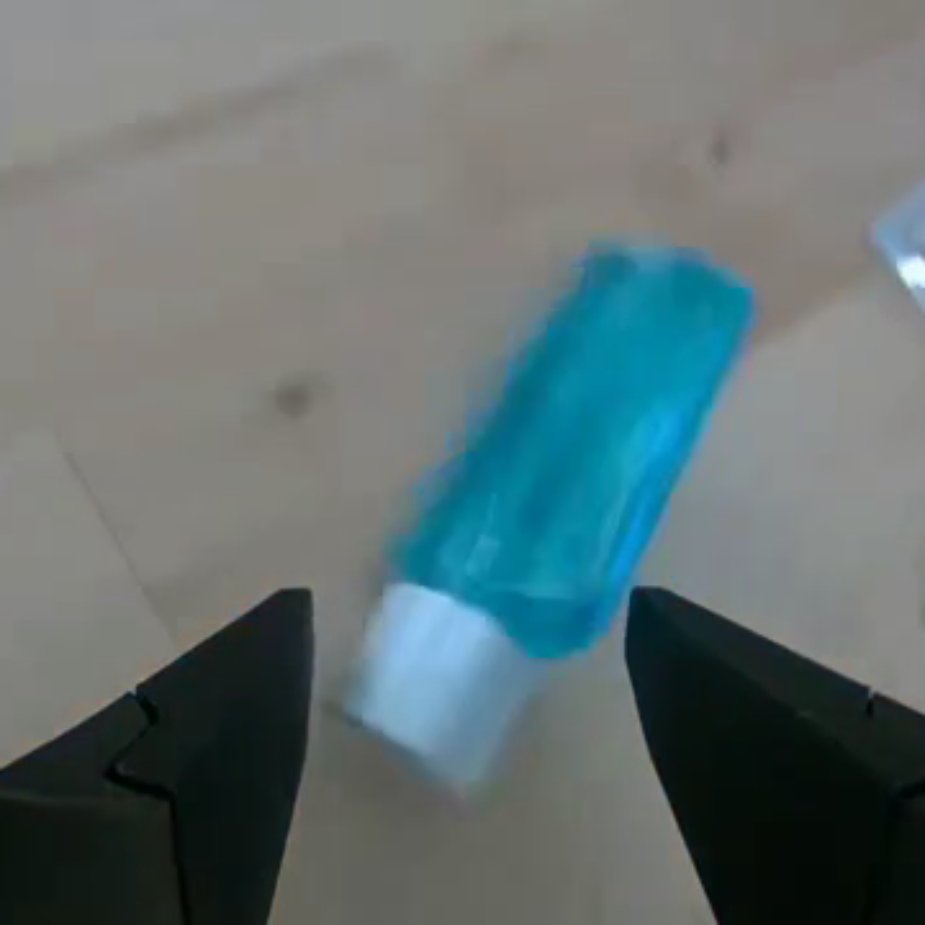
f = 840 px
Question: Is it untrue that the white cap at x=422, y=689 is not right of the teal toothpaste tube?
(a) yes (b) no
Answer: b

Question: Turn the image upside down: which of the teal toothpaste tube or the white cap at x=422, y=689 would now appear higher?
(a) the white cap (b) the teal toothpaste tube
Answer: a

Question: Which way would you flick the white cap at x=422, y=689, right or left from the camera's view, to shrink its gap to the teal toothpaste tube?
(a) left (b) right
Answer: b

